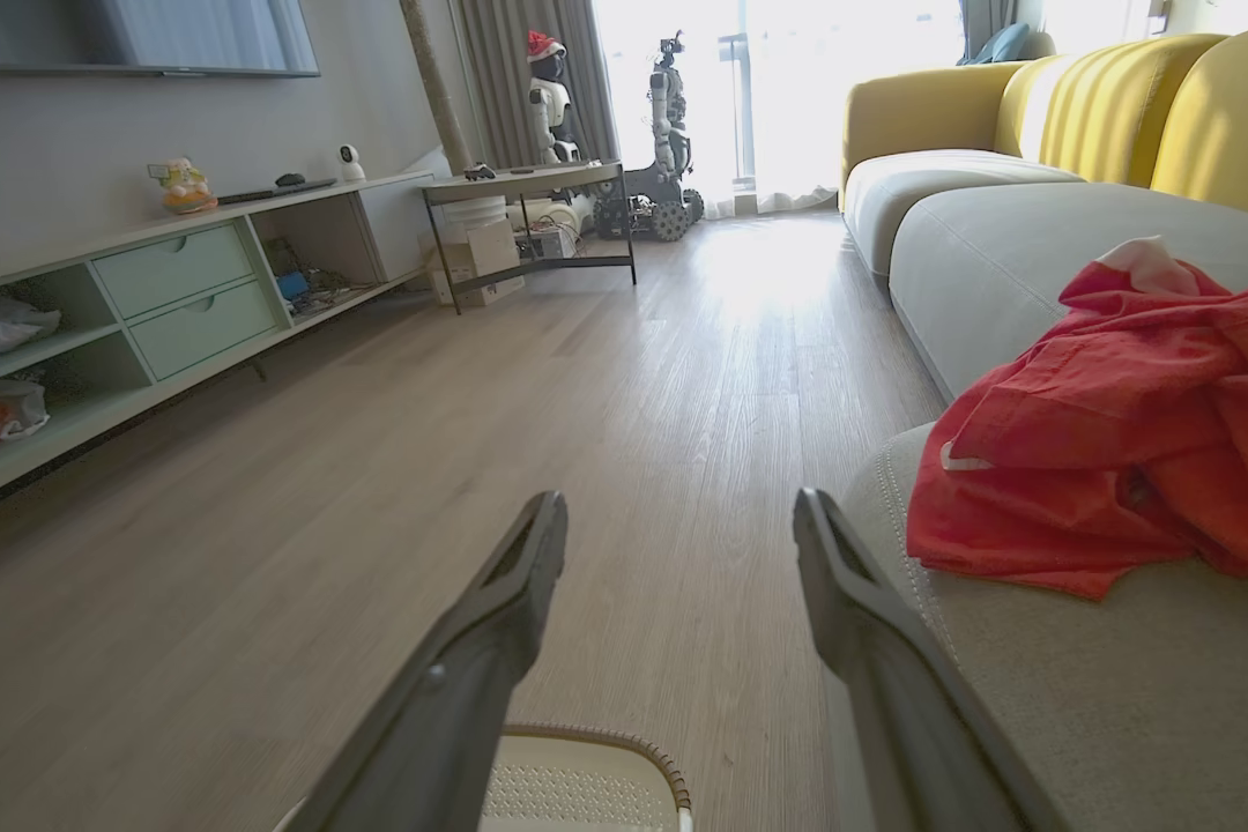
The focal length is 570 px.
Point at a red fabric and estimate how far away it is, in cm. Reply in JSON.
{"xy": [1191, 429], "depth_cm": 26.0}
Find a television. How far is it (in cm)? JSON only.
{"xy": [237, 50], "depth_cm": 187.5}
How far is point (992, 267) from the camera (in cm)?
90.3
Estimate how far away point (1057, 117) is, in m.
1.771
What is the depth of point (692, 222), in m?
3.402
